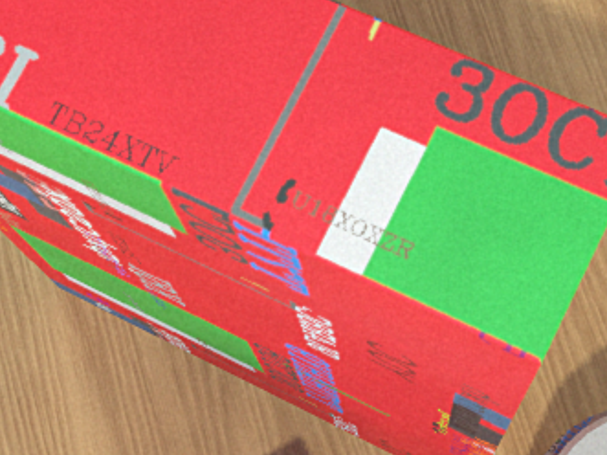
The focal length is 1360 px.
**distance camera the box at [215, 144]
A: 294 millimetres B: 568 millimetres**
A

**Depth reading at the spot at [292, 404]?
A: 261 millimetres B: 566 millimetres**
B

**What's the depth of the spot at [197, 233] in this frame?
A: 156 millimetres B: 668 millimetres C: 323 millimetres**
C

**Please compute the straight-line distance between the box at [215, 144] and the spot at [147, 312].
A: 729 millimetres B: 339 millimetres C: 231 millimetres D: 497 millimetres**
C

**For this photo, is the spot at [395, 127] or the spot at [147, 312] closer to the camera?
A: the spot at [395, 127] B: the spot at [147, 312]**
A

